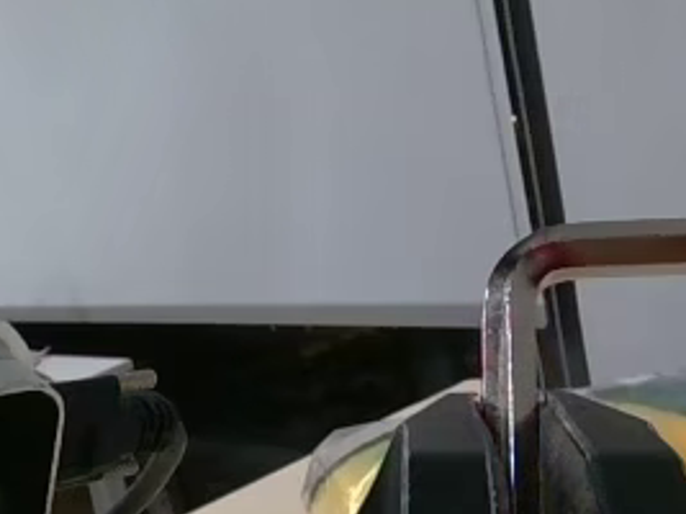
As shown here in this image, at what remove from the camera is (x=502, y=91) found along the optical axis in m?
1.003

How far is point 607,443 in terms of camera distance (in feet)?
0.259

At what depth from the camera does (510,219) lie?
104.4 cm

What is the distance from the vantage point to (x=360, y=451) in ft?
1.822

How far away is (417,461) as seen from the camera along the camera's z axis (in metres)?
0.077

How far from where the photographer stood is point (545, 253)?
0.323 feet

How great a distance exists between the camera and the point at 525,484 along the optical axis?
0.088 meters

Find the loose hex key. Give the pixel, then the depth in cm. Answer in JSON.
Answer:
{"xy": [510, 330], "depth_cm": 9.4}

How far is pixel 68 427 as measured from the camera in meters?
0.164
